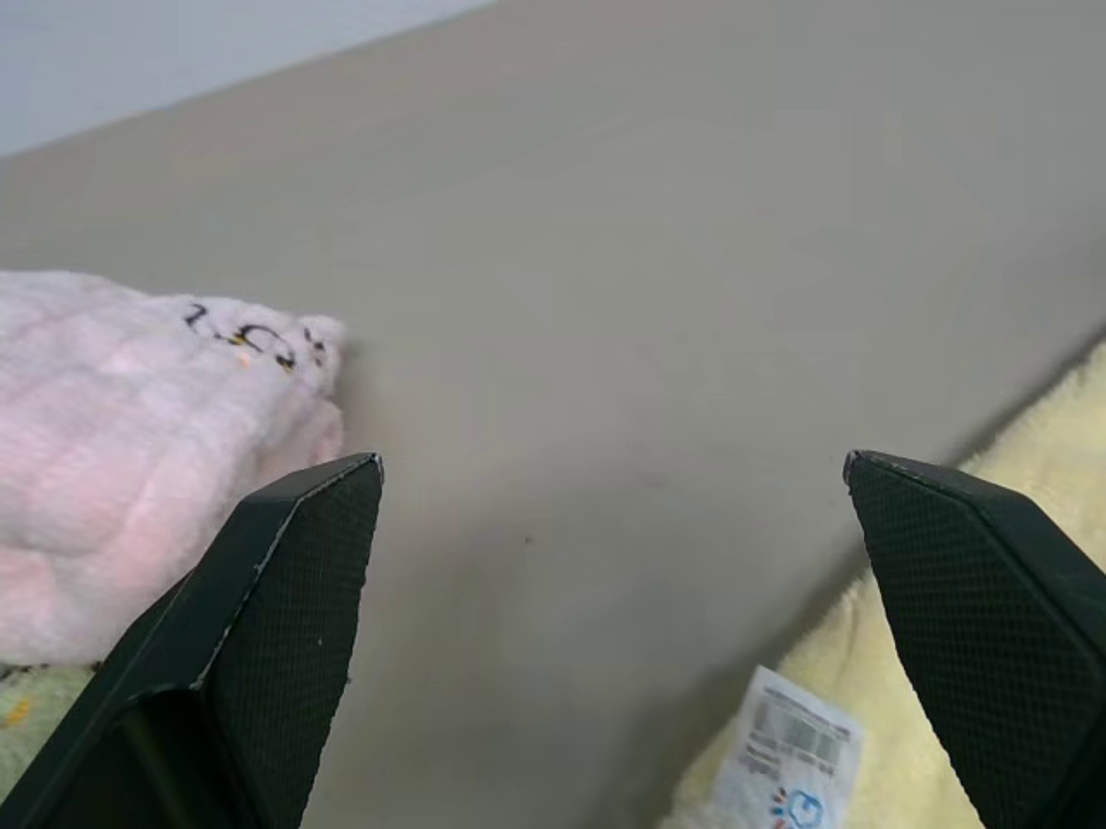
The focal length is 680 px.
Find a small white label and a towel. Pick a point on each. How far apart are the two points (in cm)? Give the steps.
Small white label: pixel (788, 769), depth ~ 13.5 cm
Towel: pixel (151, 410), depth ~ 13.8 cm
Offset in the image plane ~ 14.8 cm
Depth offset = 13.8 - 13.5 = 0.3 cm
Distance = sqrt(offset in the image plane**2 + depth offset**2) = sqrt(14.8**2 + 0.3**2) = 14.8 cm
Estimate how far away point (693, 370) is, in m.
0.241
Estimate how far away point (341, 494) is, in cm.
9.0
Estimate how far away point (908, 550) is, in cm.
8.7
